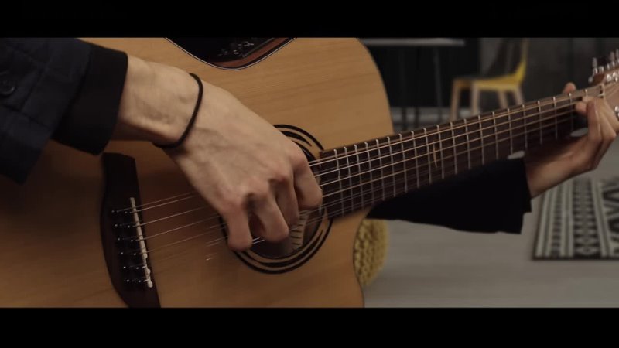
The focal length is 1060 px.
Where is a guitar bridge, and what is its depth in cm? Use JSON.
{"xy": [125, 233], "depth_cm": 99.2}
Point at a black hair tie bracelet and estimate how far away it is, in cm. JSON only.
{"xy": [190, 120], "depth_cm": 95.5}
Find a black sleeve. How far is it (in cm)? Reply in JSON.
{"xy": [467, 201], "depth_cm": 136.4}
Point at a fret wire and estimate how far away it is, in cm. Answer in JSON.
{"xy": [349, 175], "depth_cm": 113.2}
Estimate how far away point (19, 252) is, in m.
0.945
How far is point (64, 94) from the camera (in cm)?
90.7
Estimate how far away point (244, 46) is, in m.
1.104
